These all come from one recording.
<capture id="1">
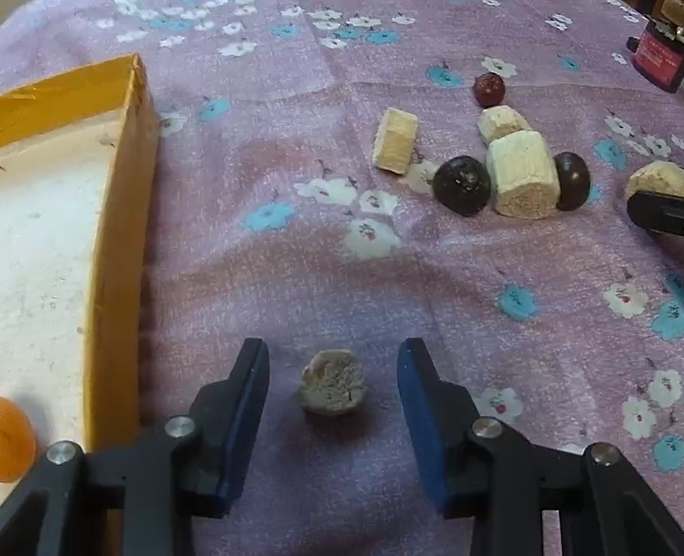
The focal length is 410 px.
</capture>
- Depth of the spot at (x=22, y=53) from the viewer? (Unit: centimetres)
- ~26.4 centimetres.
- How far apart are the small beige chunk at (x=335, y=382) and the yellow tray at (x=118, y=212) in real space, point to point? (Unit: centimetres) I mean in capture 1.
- ~9.5 centimetres.
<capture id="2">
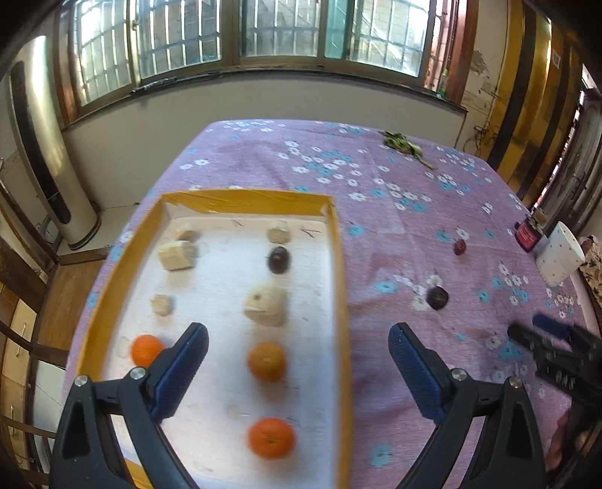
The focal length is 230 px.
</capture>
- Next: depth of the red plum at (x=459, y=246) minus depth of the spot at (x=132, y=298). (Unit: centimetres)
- ~5.8 centimetres.
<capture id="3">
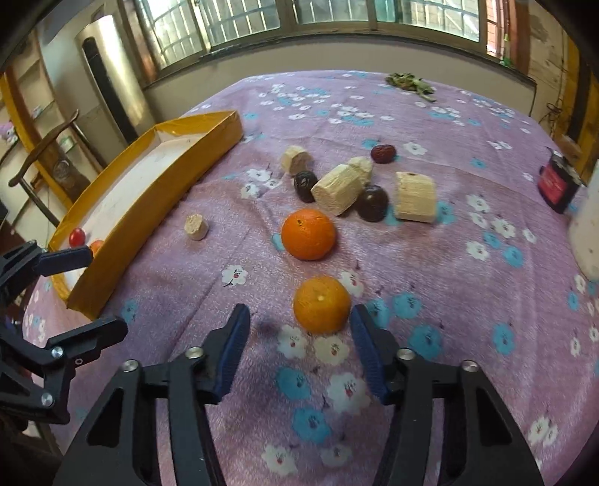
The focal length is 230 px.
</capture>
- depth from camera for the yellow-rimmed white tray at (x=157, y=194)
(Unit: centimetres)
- ~19.7 centimetres.
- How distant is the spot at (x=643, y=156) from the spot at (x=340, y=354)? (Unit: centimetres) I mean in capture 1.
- ~23.8 centimetres.
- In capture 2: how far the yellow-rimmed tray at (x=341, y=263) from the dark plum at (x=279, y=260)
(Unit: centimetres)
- ~6.3 centimetres.
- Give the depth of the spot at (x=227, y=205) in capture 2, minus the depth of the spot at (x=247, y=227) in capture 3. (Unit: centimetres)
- 9.5 centimetres.
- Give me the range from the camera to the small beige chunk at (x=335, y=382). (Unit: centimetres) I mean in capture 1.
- ~12.2 centimetres.
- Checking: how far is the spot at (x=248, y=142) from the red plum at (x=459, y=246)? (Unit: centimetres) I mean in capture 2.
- ~42.7 centimetres.
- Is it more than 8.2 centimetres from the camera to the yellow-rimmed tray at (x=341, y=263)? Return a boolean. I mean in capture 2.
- True
